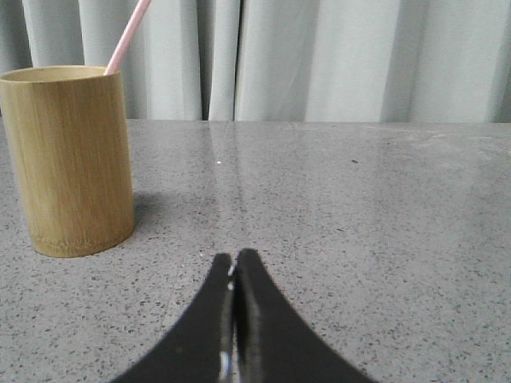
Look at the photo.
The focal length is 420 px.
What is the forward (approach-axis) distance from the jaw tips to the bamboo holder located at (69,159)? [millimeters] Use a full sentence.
The approach-axis offset between the TCP and the bamboo holder located at (69,159) is 167 mm.
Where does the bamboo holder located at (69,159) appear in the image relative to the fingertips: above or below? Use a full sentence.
In the image, the bamboo holder located at (69,159) is above the fingertips.
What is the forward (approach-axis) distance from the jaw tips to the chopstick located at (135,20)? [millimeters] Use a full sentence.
The approach-axis offset between the TCP and the chopstick located at (135,20) is 223 mm.
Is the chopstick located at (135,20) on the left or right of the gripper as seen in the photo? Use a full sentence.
To line up with the chopstick located at (135,20), the gripper must shift left.
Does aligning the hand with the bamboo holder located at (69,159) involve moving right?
No.
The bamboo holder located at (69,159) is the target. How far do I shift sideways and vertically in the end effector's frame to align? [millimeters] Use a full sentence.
Aligning the claw with the bamboo holder located at (69,159) in gripper coordinates takes 114 mm to the left and 23 mm down.
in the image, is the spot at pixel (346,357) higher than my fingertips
No.
